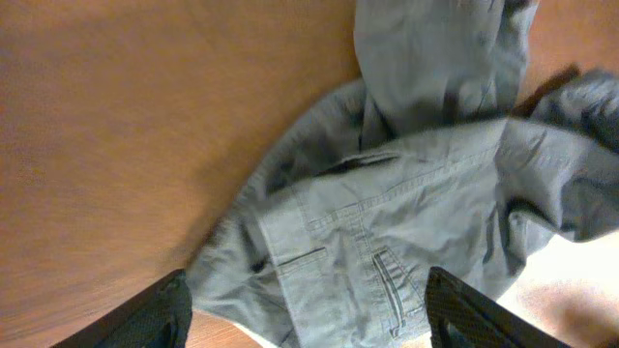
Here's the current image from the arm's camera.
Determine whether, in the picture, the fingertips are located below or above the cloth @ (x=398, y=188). Below.
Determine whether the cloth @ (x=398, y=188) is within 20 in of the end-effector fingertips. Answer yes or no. Yes.
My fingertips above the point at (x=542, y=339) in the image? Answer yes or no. Yes.
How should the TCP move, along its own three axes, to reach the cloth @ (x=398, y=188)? 3.3 in right, 2.7 in down, 7.5 in forward.
